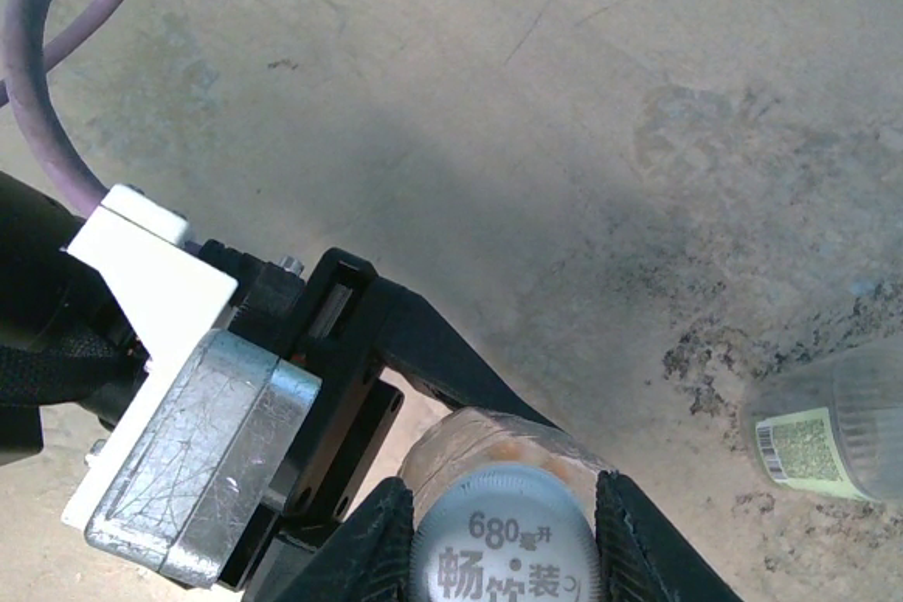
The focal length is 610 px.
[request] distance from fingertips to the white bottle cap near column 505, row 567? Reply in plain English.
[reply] Straight-line range from the fingertips to the white bottle cap near column 505, row 567: 0.9 centimetres.
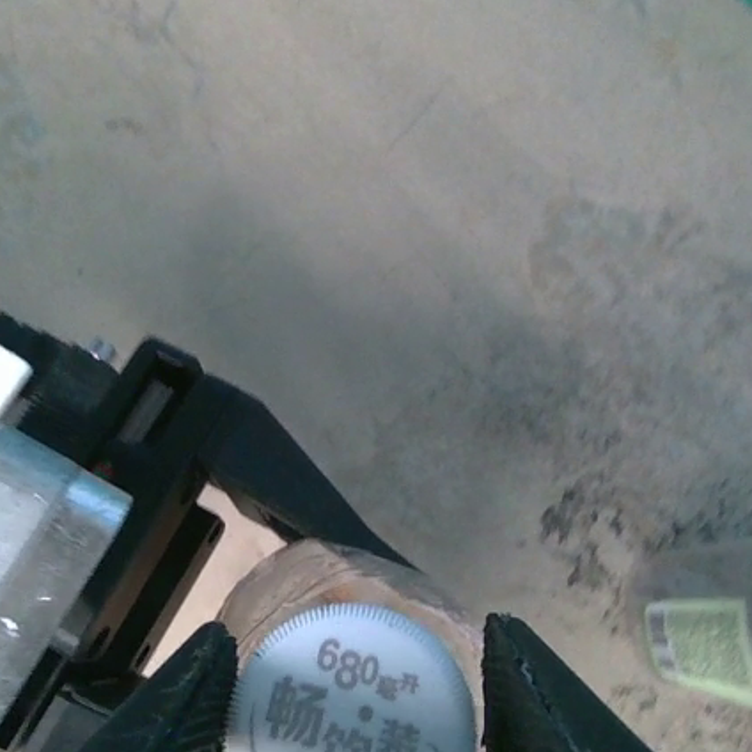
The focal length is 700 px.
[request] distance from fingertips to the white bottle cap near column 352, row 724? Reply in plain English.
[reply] Straight-line range from the fingertips to the white bottle cap near column 352, row 724: 1.4 centimetres.
